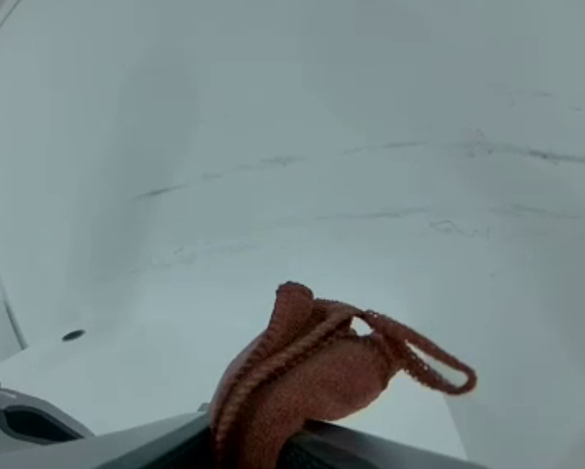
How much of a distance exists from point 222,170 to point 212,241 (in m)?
0.138

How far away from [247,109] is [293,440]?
49.3 centimetres

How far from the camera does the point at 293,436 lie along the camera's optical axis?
0.063 metres

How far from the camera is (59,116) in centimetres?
53.4

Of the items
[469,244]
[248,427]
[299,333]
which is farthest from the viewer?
[469,244]

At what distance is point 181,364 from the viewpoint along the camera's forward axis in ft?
1.140

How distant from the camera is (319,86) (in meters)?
0.424

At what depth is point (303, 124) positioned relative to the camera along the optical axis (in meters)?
0.434

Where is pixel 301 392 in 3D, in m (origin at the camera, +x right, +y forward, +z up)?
(0.005, 0.072, -0.052)

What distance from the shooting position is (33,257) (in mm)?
618

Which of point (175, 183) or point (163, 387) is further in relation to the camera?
point (175, 183)

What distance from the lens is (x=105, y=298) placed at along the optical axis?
550mm

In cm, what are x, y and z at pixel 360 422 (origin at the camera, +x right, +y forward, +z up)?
(8.3, 22.2, -19.8)

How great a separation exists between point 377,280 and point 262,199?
250 millimetres

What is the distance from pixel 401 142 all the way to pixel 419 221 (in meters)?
0.132

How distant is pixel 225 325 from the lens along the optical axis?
0.482m

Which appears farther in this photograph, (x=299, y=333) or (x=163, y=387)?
(x=163, y=387)

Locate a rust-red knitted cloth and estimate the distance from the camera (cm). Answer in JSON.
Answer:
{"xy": [301, 389], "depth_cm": 7.3}
